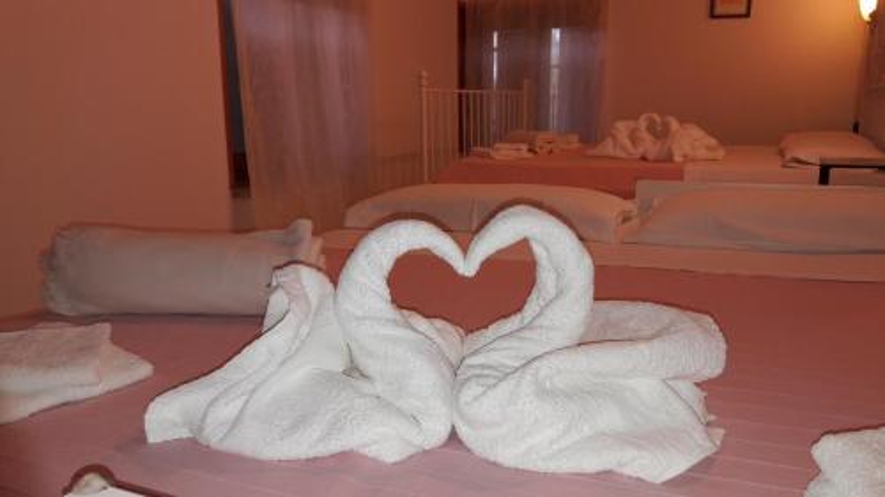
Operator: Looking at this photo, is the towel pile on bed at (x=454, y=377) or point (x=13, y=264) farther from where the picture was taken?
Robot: Point (x=13, y=264).
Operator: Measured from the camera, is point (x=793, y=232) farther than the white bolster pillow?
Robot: Yes.
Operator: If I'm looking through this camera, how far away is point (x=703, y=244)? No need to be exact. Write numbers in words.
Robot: Two hundred forty-three centimetres.
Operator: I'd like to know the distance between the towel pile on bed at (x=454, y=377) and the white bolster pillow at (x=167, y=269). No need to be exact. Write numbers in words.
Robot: Seventy centimetres.
